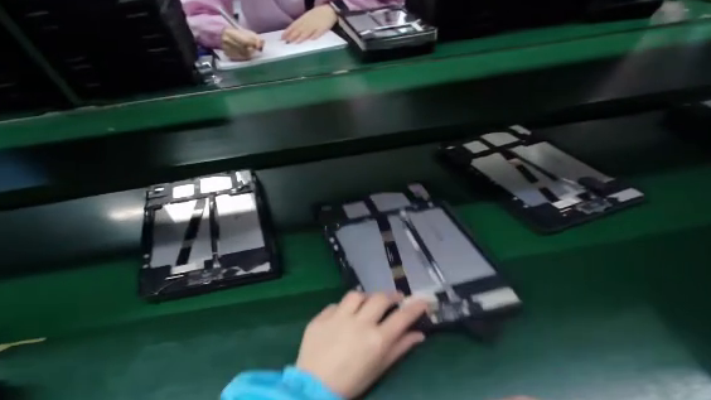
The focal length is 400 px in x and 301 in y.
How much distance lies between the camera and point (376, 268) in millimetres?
412

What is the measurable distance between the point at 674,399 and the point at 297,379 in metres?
0.317

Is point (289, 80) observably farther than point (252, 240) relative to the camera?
Yes

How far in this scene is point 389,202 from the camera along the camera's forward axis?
501 millimetres

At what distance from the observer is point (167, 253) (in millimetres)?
467

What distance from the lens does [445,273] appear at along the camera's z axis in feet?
1.299

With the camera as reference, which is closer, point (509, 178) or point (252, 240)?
point (252, 240)

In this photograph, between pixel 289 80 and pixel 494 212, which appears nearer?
pixel 494 212

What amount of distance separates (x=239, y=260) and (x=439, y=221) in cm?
23.7

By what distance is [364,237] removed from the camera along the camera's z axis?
1.479 feet

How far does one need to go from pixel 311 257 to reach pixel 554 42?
0.864 metres

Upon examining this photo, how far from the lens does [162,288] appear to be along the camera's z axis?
424 millimetres

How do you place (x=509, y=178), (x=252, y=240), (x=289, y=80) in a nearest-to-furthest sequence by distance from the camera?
(x=252, y=240), (x=509, y=178), (x=289, y=80)

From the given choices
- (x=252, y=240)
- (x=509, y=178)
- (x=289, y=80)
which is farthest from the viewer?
(x=289, y=80)

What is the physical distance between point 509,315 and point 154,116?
0.813 metres

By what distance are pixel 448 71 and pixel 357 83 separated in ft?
0.633

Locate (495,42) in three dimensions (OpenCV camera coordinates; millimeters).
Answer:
(298, -436, 957)

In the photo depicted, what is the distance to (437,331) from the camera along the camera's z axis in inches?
14.42

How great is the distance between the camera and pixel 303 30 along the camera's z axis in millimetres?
1068

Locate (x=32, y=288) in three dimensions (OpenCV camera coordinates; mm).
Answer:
(-396, 143, 468)

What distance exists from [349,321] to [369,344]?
0.031 meters

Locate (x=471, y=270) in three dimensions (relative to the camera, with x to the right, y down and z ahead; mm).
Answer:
(118, 95, 400)

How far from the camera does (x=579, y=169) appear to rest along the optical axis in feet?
1.827
